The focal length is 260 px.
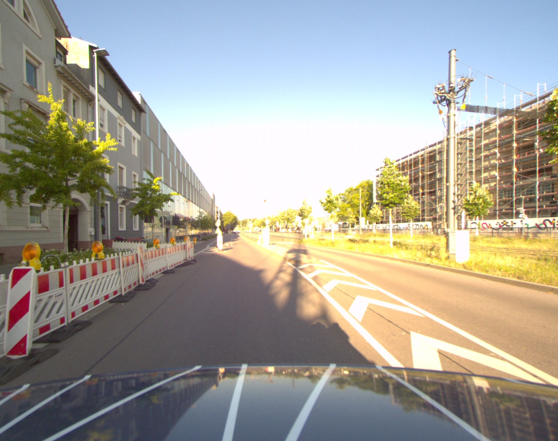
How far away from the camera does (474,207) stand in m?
30.0

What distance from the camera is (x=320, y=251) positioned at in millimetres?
20498

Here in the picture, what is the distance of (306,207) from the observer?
3774cm

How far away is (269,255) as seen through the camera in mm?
17483

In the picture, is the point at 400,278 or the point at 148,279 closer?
the point at 148,279

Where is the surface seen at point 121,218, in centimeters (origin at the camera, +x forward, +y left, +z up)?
(2263, 1477, 17)

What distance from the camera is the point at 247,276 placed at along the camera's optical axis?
950cm

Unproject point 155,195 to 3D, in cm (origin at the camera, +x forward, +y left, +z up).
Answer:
(1915, 959, 191)

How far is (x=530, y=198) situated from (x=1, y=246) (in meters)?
63.8

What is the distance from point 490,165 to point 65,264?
202 ft

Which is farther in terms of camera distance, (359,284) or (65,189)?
(65,189)

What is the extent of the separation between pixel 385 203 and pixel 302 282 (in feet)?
40.8

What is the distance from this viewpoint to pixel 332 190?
2804 cm

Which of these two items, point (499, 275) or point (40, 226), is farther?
point (40, 226)

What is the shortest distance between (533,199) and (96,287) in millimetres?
60830

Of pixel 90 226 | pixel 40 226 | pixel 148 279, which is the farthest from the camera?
pixel 90 226

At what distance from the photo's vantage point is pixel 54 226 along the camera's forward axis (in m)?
13.2

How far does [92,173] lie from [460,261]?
1451 centimetres

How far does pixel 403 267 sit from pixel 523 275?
3.59 metres

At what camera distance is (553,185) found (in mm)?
43470

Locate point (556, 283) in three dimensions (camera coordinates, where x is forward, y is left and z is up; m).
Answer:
(7.34, -6.73, -1.57)

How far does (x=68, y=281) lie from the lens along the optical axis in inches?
153

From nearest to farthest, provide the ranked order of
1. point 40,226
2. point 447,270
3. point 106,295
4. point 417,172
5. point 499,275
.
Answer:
point 106,295 < point 499,275 < point 447,270 < point 40,226 < point 417,172
